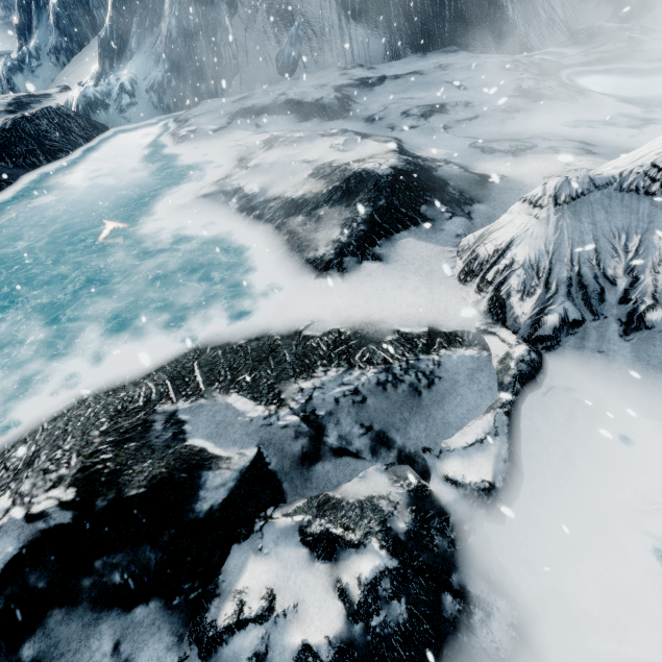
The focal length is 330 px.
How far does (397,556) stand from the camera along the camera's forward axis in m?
2.46

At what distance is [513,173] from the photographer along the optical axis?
7344 mm

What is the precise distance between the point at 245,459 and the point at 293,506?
1.94 feet

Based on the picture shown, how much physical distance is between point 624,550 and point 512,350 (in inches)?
79.4

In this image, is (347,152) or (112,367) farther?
(347,152)

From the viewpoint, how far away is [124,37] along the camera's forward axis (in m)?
16.3

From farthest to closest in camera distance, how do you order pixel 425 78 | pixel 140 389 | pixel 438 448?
1. pixel 425 78
2. pixel 140 389
3. pixel 438 448

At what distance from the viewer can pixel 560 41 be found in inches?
742

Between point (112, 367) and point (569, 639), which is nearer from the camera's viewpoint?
point (569, 639)

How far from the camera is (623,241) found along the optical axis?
424 centimetres

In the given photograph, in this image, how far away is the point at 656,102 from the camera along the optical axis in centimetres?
1082

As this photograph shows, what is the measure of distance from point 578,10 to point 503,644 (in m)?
35.6

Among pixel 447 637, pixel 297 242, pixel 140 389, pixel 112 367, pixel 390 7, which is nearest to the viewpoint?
pixel 447 637

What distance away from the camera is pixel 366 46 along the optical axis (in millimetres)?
17164

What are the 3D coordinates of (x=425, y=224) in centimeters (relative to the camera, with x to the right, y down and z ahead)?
(170, -191, 599)

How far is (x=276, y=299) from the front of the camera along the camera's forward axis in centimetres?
547

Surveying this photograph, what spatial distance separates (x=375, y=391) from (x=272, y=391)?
1116 millimetres

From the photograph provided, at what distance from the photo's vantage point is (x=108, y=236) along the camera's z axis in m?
7.92

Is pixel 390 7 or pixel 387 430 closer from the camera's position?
pixel 387 430

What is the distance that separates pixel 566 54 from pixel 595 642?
939 inches

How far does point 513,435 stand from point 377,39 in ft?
70.1

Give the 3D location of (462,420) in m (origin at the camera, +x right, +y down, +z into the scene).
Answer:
(1.37, 0.93, 3.48)

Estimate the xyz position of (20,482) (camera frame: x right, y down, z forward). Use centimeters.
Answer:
(-245, 119, 262)
